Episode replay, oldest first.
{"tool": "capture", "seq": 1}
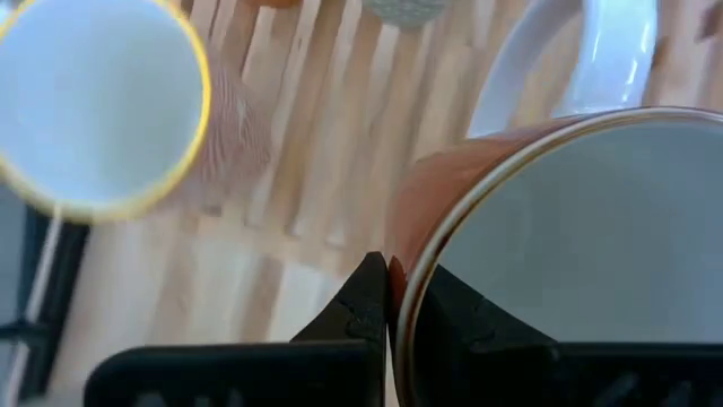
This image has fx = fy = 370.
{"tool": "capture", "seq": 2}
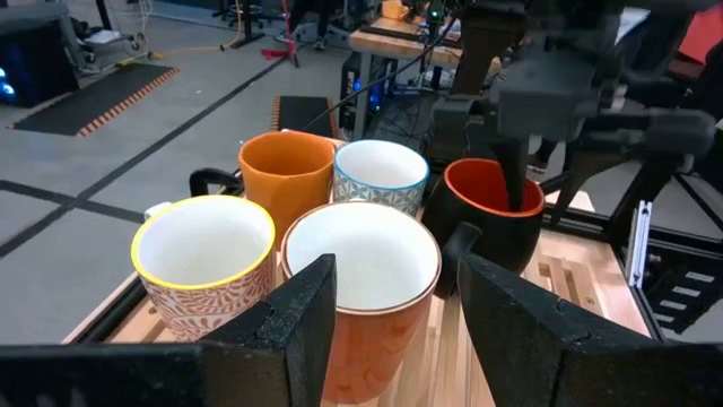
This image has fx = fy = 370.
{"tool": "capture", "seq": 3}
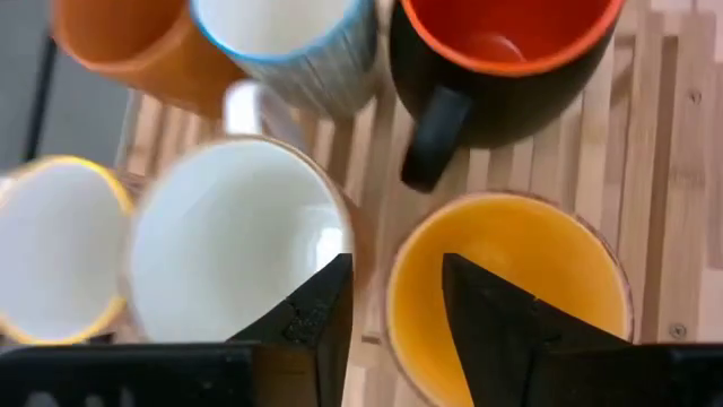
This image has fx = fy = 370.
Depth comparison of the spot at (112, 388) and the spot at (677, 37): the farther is the spot at (677, 37).
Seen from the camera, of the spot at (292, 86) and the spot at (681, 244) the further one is the spot at (681, 244).
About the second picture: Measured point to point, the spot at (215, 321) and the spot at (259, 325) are 181 millimetres apart.
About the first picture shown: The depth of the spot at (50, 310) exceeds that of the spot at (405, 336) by 319 millimetres.
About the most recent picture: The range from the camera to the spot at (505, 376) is 69 millimetres.
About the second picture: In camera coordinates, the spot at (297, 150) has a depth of 380 millimetres.
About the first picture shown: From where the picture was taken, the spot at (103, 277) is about 406 millimetres away.
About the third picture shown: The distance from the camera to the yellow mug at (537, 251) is 168 millimetres.
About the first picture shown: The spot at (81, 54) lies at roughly 132 millimetres from the camera.
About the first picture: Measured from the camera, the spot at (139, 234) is 405 millimetres away.
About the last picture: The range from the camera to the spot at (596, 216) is 236 millimetres.
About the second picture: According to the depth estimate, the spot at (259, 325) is 64 millimetres from the camera.
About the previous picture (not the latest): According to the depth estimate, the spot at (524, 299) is 74 millimetres from the camera.
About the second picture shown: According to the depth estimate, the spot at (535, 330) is 67 millimetres from the camera.
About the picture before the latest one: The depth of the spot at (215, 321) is 222 millimetres.
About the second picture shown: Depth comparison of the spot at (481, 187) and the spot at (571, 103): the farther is the spot at (481, 187).
